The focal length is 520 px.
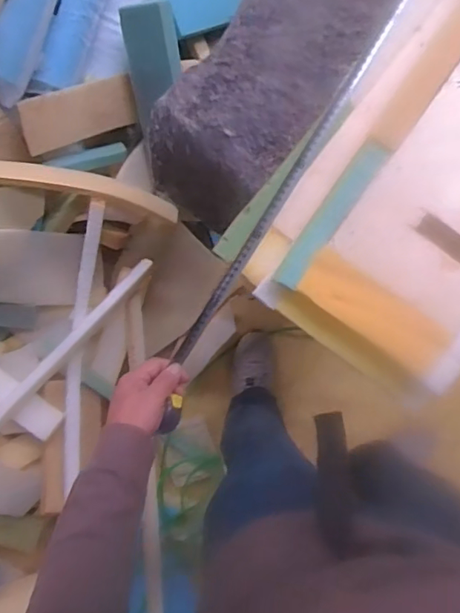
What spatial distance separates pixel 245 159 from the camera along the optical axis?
766mm

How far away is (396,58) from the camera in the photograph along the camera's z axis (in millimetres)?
726

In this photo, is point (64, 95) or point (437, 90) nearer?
point (437, 90)

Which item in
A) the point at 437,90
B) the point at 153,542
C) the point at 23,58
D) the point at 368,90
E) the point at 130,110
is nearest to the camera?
the point at 437,90

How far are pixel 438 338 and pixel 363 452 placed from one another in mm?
579

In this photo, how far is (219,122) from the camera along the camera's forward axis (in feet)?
2.599

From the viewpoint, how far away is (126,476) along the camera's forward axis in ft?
1.923

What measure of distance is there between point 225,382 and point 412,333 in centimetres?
81.0

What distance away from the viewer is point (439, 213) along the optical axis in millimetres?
677

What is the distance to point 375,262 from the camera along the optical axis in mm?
690

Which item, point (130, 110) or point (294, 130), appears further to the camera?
point (130, 110)

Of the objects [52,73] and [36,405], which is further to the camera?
[36,405]

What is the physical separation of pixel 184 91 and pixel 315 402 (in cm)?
89.0

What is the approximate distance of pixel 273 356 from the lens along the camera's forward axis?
141.1cm

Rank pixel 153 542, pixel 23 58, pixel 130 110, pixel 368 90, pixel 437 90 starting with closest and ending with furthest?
1. pixel 437 90
2. pixel 368 90
3. pixel 23 58
4. pixel 130 110
5. pixel 153 542

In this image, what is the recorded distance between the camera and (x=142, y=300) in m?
1.366

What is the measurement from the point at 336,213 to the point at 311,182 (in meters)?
0.082

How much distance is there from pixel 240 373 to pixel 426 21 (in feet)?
3.027

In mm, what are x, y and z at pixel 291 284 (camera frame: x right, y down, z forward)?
(77, -28, 685)

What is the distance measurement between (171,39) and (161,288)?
575 mm

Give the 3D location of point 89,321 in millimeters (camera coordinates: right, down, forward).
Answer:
(-369, 39, 1336)

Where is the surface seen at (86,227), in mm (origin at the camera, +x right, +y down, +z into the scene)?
(-362, -196, 1289)

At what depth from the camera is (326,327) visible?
72.5 cm
